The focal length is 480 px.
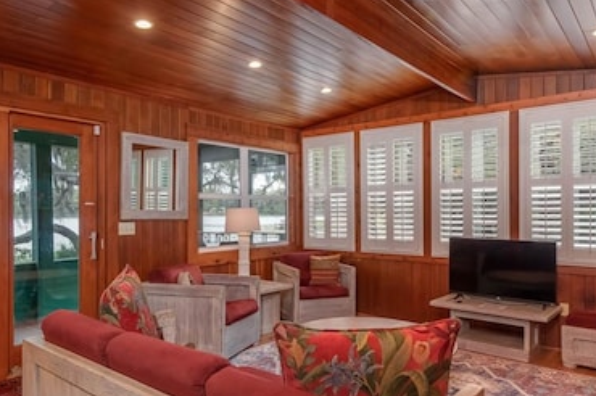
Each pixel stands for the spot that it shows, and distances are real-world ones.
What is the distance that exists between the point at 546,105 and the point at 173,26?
349 centimetres

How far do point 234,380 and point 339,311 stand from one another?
3956 millimetres

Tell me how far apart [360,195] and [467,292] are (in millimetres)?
1783

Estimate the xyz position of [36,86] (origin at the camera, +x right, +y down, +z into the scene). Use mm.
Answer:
(-2081, -888, 3895)

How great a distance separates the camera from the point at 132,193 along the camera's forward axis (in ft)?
15.0

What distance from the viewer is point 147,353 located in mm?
1809

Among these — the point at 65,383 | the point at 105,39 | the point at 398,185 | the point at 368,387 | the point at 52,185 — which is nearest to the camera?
the point at 368,387

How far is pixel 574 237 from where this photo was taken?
4.41 metres

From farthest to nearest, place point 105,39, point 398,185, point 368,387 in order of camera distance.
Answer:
point 398,185, point 105,39, point 368,387

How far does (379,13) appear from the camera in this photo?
3.15 m

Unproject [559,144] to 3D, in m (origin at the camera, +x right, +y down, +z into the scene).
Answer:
(2.47, -0.50, 4.50)

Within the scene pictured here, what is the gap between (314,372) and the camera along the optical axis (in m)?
1.46

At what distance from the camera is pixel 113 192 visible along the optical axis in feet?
14.5

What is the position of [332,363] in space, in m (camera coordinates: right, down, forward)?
(0.11, 0.51, 1.46)

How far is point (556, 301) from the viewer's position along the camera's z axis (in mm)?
4361

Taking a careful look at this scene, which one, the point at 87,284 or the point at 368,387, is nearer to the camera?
the point at 368,387

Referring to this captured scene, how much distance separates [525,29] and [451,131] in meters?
1.80

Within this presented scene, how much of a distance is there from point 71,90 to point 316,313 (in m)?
3.24

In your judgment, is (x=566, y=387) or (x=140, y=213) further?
(x=140, y=213)

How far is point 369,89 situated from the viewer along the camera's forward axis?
511 cm

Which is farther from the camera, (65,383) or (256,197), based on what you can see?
(256,197)

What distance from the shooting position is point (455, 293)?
16.0 feet

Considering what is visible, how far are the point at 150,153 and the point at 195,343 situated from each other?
6.38ft
